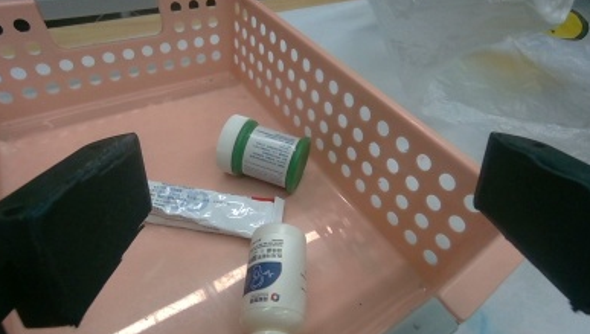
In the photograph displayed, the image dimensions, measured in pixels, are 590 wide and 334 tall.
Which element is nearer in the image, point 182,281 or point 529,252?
point 529,252

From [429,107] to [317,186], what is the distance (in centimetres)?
15.8

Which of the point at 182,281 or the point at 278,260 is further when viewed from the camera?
the point at 182,281

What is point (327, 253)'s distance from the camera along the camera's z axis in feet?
0.662

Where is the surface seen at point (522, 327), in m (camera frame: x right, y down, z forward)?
(0.127, 0.090, 0.184)

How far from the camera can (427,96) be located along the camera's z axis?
332 mm

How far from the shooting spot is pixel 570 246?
63 mm

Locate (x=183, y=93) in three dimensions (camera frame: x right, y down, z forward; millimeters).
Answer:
(-101, -67, 300)

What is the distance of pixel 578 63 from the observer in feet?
1.375

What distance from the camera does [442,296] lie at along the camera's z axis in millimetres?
105

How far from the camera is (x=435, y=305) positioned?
103 mm

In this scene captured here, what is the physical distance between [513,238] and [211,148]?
21.6 cm

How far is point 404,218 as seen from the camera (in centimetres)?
19.1

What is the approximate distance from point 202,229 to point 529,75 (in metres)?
0.405

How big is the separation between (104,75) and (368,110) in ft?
0.714

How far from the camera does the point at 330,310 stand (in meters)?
0.179

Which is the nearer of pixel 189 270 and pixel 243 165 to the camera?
pixel 189 270
